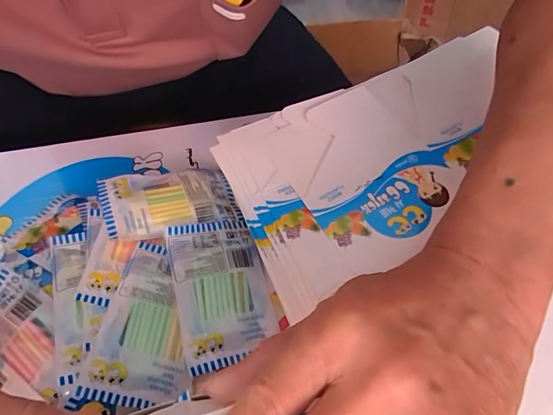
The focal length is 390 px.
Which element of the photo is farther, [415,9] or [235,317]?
[415,9]

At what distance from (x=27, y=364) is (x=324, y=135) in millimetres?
251

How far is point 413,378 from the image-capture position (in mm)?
131

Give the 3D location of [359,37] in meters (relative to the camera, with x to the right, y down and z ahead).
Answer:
(0.172, -0.354, 0.810)

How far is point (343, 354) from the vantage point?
13.7 cm

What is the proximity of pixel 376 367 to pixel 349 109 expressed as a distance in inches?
8.82

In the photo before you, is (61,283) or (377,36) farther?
(377,36)

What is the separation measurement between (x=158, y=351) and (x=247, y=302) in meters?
0.066

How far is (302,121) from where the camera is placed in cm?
30.4

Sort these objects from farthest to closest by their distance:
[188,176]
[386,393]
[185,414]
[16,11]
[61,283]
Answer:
[188,176]
[61,283]
[16,11]
[185,414]
[386,393]

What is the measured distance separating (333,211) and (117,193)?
16.2cm

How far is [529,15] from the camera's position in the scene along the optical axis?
20.9 cm

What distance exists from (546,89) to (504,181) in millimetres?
50

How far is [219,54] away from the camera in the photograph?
30.8 centimetres

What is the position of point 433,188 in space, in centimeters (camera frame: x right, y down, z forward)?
(10.7, -1.3, 26.5)

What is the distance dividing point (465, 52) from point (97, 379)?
36.4 cm

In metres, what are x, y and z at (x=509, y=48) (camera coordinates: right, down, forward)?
(0.128, -0.087, 0.213)

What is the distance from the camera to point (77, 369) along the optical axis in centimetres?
23.6

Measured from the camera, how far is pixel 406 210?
257 millimetres

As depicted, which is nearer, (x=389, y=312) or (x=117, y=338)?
(x=389, y=312)

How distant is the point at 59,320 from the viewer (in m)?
0.251

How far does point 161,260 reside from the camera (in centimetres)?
27.6

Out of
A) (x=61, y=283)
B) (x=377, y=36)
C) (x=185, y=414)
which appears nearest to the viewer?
(x=185, y=414)
